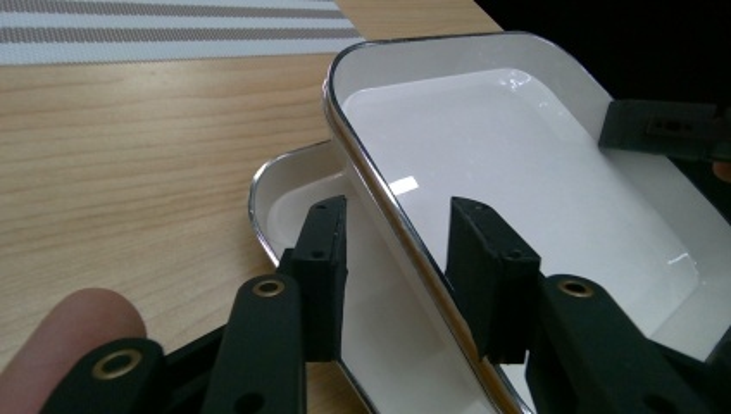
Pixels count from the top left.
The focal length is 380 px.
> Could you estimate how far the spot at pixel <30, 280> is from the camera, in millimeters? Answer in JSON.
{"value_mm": 118}
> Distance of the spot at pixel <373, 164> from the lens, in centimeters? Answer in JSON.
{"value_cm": 10.4}
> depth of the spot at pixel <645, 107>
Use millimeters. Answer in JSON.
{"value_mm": 174}
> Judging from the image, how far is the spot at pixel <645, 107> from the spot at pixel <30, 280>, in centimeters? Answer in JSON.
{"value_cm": 25.4}
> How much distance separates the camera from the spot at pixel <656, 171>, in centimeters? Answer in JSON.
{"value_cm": 18.6}
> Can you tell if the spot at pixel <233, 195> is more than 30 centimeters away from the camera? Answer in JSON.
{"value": false}
